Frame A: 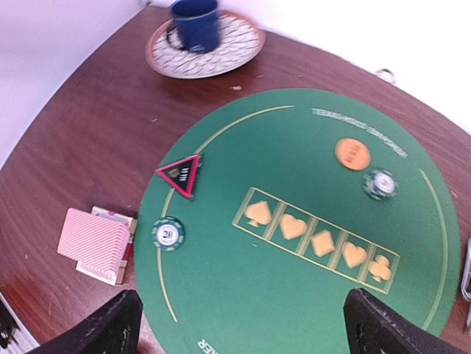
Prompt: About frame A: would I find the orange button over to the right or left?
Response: right

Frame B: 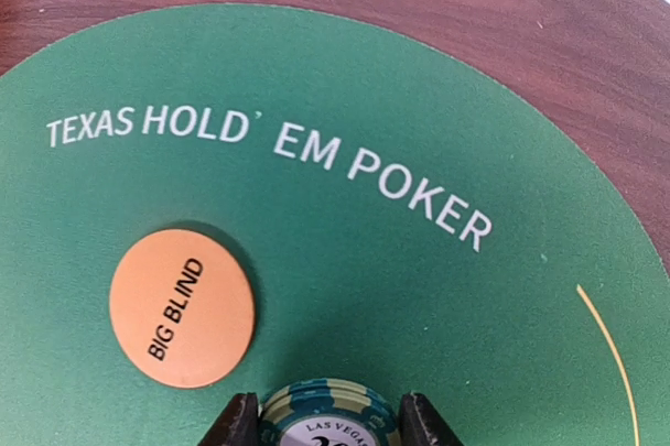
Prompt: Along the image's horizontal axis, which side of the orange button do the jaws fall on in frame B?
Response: right

